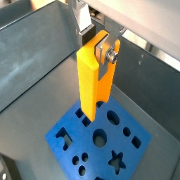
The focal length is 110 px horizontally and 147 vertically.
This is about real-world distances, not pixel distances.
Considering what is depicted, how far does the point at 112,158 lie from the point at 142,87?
0.683ft

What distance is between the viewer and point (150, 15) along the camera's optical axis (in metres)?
0.061

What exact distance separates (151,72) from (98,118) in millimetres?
202

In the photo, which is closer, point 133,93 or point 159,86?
point 159,86

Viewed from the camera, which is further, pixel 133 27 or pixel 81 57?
pixel 81 57

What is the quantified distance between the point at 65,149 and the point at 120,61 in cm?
30.2

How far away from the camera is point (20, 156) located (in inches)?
14.08

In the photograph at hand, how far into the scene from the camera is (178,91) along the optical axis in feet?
1.016

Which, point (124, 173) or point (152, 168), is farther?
point (152, 168)

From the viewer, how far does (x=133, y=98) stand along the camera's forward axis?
42.9 cm

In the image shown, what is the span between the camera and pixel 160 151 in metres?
0.344

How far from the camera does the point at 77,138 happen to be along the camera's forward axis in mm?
325

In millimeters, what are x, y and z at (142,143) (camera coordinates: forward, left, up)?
(311, -155, -114)

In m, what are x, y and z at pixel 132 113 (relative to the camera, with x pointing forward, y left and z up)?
(0.410, -0.167, -0.066)

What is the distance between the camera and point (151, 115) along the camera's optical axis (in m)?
0.396

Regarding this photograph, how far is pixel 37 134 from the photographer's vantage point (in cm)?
39.0

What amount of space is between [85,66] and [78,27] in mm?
33
